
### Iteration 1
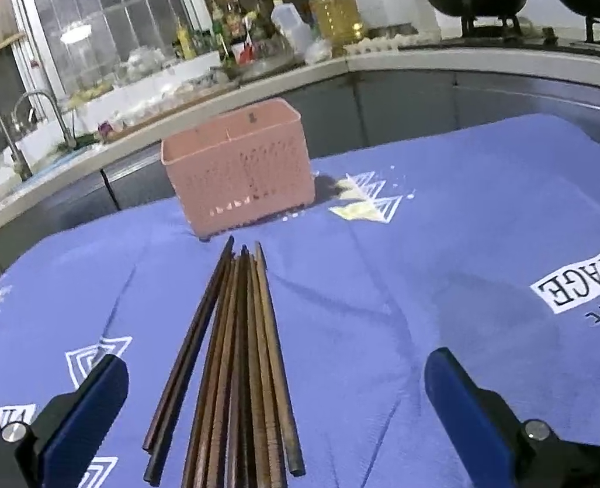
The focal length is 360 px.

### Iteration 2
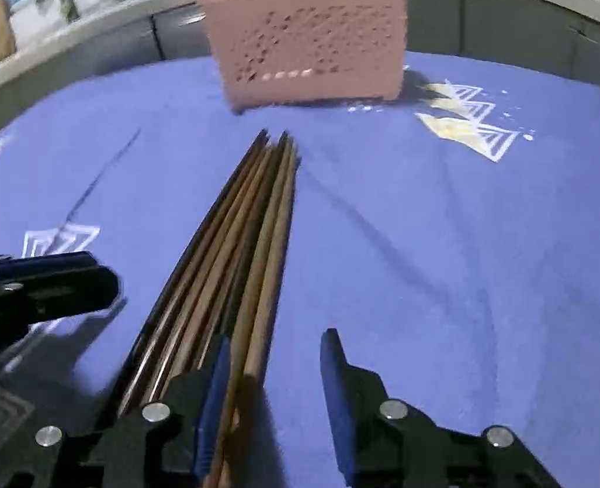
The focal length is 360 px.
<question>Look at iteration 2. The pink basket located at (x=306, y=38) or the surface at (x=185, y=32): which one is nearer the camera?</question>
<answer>the pink basket located at (x=306, y=38)</answer>
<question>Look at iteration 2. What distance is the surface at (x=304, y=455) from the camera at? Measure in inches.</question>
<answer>4.6 inches</answer>
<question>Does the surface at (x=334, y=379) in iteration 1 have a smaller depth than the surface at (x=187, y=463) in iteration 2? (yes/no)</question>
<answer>no</answer>
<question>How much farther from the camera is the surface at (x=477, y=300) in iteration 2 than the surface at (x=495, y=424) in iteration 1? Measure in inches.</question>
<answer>3.2 inches</answer>
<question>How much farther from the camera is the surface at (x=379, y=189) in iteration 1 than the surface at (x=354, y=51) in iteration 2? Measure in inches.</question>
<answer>6.4 inches</answer>
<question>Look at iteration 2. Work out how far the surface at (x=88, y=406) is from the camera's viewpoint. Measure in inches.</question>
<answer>5.4 inches</answer>
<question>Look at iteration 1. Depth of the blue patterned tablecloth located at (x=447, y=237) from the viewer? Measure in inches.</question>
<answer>12.3 inches</answer>
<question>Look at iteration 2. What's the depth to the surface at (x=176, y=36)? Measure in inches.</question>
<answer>25.5 inches</answer>
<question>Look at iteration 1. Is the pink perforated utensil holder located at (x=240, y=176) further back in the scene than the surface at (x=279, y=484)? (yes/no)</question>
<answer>yes</answer>
